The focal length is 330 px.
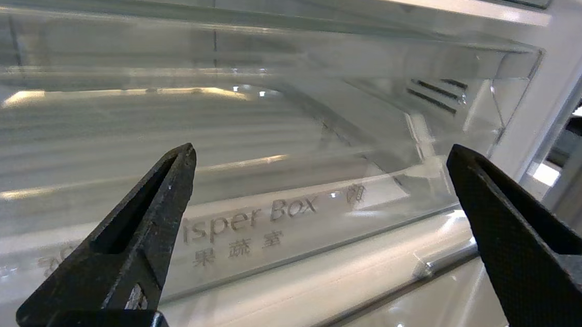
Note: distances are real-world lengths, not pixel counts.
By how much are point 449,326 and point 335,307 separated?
93 millimetres

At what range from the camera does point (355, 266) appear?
0.244m

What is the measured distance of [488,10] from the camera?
19.1cm

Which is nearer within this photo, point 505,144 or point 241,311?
point 241,311

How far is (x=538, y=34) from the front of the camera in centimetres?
22.3

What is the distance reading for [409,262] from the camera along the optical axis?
276 millimetres

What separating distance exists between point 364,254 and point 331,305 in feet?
0.141

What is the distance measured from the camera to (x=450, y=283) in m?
0.291

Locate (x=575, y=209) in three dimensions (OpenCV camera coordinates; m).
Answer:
(0.200, 0.033, 0.230)

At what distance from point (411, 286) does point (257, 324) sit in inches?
5.73

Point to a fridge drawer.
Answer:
[274, 147]

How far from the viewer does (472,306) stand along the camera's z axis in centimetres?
27.4

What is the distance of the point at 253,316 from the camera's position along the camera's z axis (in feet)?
0.661

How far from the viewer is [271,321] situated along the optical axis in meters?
0.209

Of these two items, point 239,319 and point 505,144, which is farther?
point 505,144

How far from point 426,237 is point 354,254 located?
7.7 centimetres

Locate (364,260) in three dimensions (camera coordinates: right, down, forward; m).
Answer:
(0.054, 0.072, 0.247)
